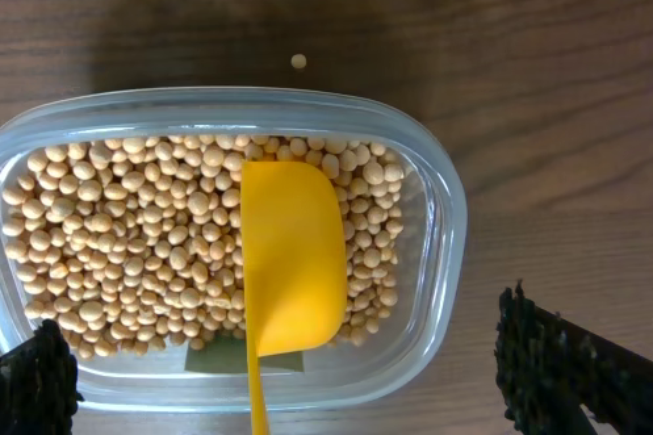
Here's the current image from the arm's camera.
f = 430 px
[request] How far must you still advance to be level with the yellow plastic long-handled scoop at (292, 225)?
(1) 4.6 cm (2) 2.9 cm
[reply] 1
